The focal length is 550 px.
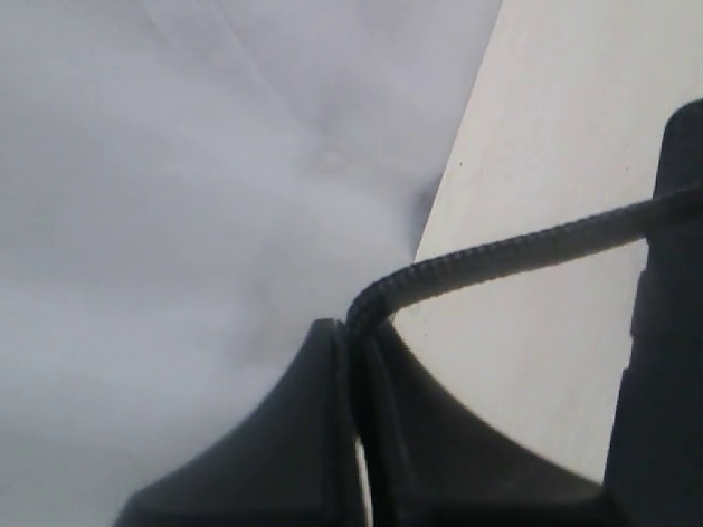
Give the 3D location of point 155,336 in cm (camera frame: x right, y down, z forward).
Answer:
(-12.8, 4.8, 36.5)

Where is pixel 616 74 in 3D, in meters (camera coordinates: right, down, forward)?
(0.164, -0.118, 0.339)

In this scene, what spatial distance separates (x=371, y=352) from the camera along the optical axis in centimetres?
9.9

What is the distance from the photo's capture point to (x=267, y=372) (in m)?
0.407

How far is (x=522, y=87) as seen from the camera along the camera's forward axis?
41.0 cm

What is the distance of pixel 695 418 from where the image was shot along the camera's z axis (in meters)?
0.183

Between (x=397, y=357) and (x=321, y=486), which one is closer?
(x=321, y=486)

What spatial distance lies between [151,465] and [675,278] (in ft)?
1.062

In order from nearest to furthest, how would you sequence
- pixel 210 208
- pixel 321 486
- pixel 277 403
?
pixel 321 486
pixel 277 403
pixel 210 208

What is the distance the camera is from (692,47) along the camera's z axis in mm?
301

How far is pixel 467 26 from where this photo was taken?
0.452 metres

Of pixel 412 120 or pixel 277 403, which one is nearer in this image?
pixel 277 403

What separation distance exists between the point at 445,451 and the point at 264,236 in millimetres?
337

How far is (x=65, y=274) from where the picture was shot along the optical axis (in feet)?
1.094

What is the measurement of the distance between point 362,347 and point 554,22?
387mm

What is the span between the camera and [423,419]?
7.6cm

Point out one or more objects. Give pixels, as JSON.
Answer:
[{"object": "cord", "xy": [510, 249]}]

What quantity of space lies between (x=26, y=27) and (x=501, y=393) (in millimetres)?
342
